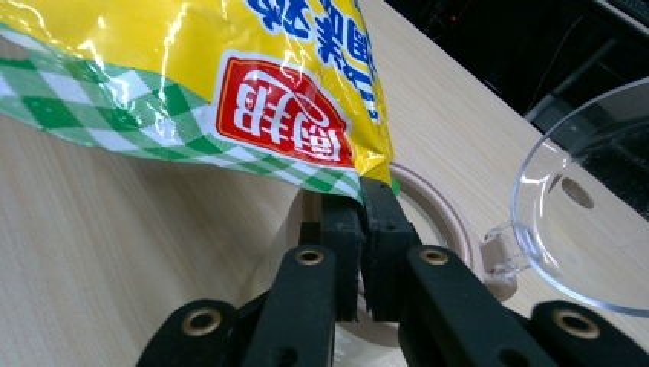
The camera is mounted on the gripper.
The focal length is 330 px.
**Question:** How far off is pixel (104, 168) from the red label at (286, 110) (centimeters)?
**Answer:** 17 cm

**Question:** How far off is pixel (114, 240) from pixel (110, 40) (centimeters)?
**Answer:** 15 cm

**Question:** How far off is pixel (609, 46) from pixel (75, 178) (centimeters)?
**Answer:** 161 cm

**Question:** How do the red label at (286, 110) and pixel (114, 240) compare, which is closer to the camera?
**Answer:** The red label at (286, 110)

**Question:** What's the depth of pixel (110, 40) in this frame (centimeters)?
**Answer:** 6 cm

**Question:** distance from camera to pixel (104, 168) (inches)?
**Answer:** 8 in

